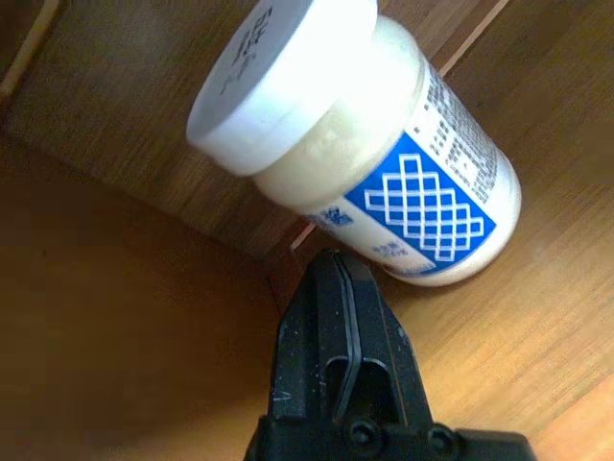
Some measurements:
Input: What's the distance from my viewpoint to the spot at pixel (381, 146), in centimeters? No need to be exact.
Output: Around 9 cm.
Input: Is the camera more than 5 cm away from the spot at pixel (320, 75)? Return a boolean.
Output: True
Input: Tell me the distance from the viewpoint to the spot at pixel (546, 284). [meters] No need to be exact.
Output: Around 0.11 m.
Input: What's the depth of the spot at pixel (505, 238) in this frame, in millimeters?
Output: Around 116 mm.
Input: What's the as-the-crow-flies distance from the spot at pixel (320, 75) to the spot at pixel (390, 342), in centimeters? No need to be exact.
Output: Around 6 cm.
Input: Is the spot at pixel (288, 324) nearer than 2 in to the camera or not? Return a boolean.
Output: False
